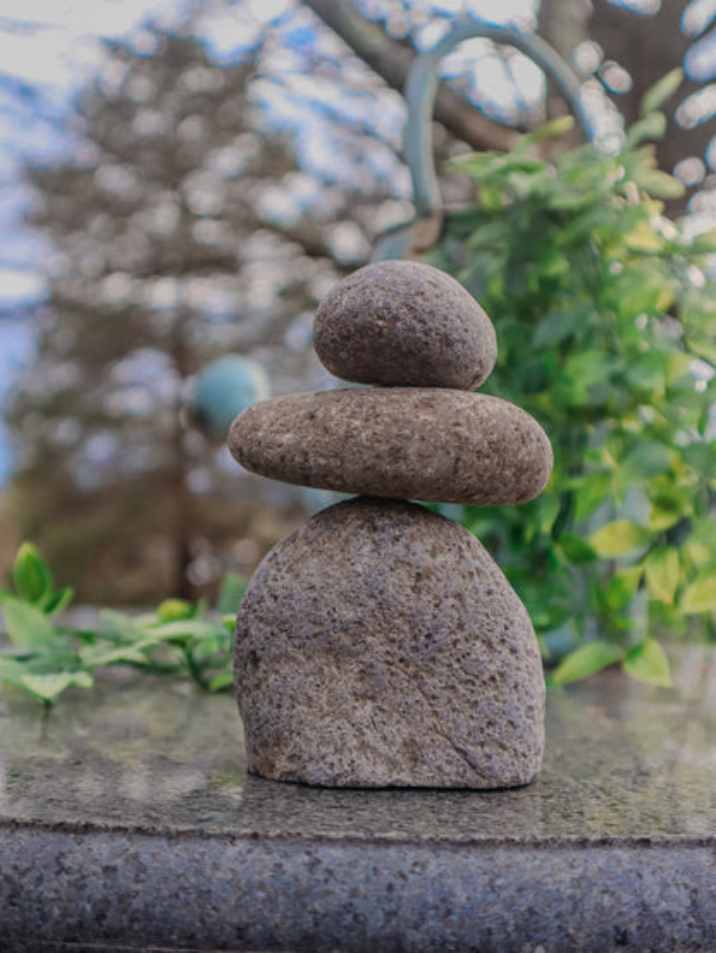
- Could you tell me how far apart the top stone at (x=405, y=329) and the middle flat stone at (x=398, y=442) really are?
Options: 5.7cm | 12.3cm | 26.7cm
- 5.7cm
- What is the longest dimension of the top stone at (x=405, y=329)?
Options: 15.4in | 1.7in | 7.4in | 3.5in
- 3.5in
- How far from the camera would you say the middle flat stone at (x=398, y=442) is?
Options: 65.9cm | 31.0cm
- 65.9cm
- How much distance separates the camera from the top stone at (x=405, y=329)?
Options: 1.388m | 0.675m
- 0.675m
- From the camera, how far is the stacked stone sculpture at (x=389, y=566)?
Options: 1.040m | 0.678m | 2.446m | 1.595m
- 0.678m
